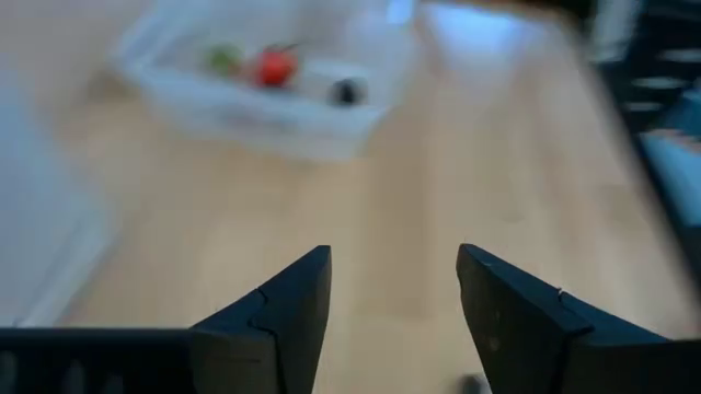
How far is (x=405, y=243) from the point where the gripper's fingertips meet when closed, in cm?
14.1

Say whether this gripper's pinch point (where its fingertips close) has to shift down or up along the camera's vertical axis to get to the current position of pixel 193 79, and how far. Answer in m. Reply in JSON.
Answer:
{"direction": "up", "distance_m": 0.090}

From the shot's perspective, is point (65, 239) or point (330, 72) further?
point (330, 72)

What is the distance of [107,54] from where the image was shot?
1.011 ft

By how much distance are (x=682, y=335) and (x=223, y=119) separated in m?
0.347

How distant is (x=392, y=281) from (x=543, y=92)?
292 millimetres

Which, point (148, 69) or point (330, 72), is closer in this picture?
point (148, 69)

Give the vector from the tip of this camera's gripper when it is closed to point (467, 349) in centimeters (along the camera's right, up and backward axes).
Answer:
(5.8, -7.1, -10.2)

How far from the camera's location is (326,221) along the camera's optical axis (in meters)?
0.247

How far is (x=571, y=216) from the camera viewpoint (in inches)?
11.28

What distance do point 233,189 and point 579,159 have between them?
0.308 m

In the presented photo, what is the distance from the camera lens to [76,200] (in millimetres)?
186

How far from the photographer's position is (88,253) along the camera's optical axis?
19.6 centimetres

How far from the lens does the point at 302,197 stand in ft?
0.837

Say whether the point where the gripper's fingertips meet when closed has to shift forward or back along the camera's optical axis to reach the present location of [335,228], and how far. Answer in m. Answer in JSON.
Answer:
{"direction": "forward", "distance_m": 0.136}

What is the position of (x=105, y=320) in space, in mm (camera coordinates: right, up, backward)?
(-134, -65, -189)

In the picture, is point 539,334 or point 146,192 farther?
point 146,192

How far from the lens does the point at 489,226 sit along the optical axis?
0.268 metres

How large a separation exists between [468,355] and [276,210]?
0.153 meters

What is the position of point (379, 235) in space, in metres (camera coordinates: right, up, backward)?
(0.018, -0.024, -0.247)

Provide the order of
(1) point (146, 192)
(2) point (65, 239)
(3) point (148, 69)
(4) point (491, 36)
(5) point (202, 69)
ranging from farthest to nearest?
(4) point (491, 36) → (5) point (202, 69) → (1) point (146, 192) → (3) point (148, 69) → (2) point (65, 239)

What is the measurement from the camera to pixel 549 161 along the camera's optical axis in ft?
1.053

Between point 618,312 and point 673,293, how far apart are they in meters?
0.055

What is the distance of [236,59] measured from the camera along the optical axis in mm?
314

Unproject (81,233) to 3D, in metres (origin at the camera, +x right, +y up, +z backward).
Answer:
(-0.147, -0.018, -0.190)

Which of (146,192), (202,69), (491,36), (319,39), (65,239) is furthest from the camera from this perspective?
(491,36)

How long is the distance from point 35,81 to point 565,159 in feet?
1.486
